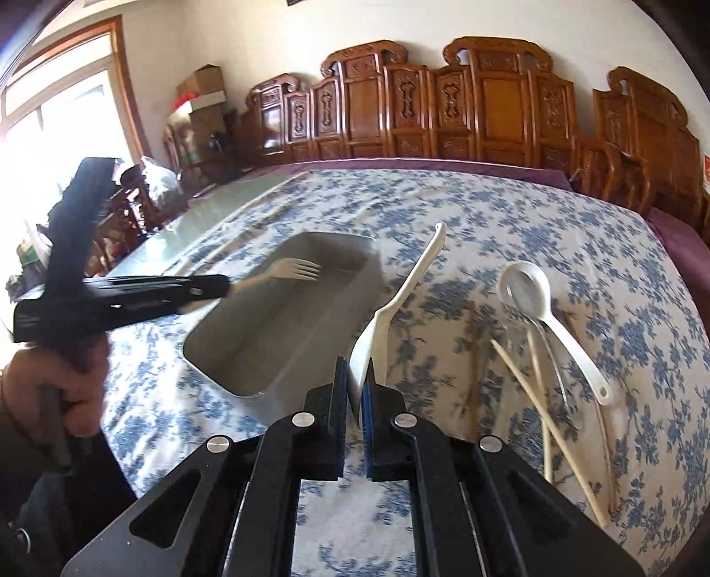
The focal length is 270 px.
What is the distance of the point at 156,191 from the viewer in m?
1.460

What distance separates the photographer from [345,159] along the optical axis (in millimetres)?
1394

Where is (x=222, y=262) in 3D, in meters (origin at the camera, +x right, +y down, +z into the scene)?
(-0.229, -0.065, 0.438)

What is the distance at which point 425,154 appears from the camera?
1.164 m

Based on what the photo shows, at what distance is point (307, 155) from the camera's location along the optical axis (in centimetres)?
151.0

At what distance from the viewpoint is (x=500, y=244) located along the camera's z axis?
0.333 m

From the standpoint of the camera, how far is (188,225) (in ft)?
2.270

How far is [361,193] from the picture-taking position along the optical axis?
56.2cm

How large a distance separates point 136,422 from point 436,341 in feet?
1.104

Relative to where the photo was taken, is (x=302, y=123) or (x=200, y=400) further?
(x=302, y=123)

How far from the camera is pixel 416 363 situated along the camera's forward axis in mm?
228

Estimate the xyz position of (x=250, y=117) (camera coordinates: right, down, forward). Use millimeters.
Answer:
(-750, -1332, 1580)

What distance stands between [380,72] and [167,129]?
1592mm

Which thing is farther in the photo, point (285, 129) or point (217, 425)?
point (285, 129)

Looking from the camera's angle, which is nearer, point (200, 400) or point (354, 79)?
point (200, 400)

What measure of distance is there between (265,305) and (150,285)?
18.9 centimetres

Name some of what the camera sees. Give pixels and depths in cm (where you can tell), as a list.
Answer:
- white ladle spoon (539, 311): 22.5 cm
- fork (291, 271)
- tray (284, 382): 17.7 cm

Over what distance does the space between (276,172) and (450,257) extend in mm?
1434
